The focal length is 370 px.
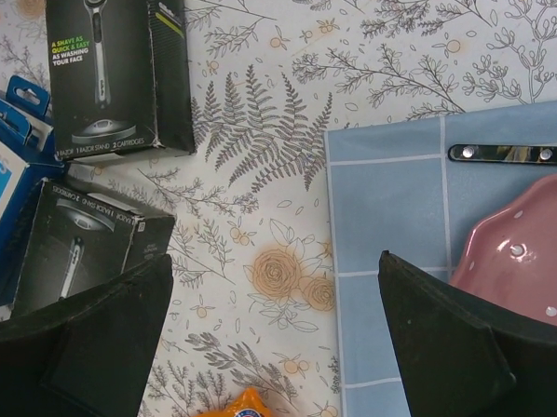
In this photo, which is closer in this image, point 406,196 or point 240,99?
point 406,196

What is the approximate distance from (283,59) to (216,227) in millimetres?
150

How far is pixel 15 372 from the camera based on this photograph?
60mm

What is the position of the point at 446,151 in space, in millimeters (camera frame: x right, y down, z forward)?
(120, -41, 261)

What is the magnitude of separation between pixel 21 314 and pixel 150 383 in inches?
4.96

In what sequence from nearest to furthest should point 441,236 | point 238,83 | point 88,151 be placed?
1. point 441,236
2. point 88,151
3. point 238,83

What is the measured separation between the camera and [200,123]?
0.318 metres

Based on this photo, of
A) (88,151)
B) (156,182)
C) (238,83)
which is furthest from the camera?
(156,182)

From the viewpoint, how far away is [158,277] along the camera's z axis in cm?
13.1

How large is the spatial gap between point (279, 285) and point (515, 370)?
242 millimetres

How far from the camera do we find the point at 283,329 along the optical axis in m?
0.298

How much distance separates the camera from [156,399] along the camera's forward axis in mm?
332

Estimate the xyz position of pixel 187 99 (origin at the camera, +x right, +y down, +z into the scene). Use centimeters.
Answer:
(-7.8, -9.4, 31.4)

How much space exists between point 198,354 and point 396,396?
0.167 meters

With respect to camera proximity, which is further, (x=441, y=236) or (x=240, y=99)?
(x=240, y=99)

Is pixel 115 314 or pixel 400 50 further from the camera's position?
pixel 400 50

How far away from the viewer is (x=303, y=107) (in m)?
0.293

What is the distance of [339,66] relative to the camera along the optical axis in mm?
285

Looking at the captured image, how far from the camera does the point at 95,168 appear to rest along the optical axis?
349 millimetres

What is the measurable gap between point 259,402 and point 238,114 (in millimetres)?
234

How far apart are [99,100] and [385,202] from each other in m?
0.231

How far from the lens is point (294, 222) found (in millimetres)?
296

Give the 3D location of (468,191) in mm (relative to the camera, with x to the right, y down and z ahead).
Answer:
(134, -12, 258)
